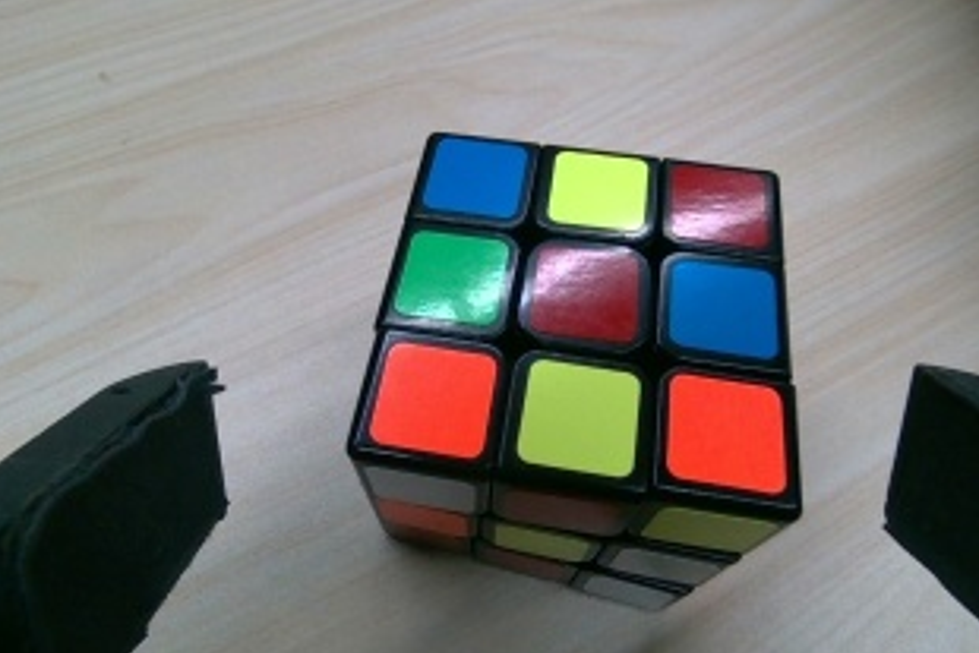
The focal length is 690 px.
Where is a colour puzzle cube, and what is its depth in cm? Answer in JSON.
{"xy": [573, 433], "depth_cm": 8.5}
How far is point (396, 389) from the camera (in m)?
0.088
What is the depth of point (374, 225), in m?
0.174
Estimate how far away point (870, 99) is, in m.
0.195
